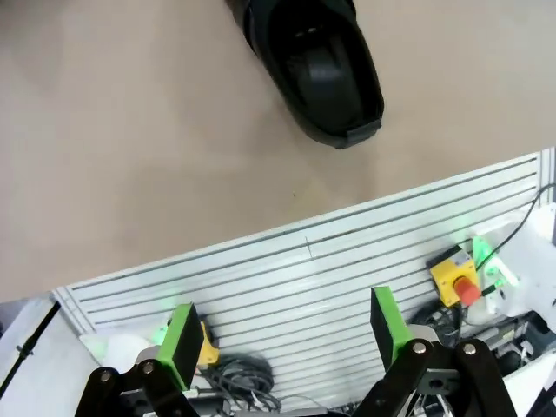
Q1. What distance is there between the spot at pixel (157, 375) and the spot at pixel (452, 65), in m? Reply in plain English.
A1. The segment joining the spot at pixel (157, 375) and the spot at pixel (452, 65) has a length of 0.351 m.

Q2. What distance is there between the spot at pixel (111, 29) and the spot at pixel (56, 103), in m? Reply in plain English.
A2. The segment joining the spot at pixel (111, 29) and the spot at pixel (56, 103) has a length of 0.099 m.

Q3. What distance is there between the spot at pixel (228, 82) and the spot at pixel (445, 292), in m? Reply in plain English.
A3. The segment joining the spot at pixel (228, 82) and the spot at pixel (445, 292) has a length of 0.475 m.

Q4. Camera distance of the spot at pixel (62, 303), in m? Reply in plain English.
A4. Relative to the camera, the spot at pixel (62, 303) sits at a depth of 0.536 m.

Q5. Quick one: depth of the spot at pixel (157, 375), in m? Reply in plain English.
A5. Along the camera's viewing axis, the spot at pixel (157, 375) is 0.093 m out.

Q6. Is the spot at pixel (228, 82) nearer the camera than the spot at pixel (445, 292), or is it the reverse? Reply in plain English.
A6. Of the spot at pixel (228, 82) and the spot at pixel (445, 292), the shallower in depth is the spot at pixel (228, 82).

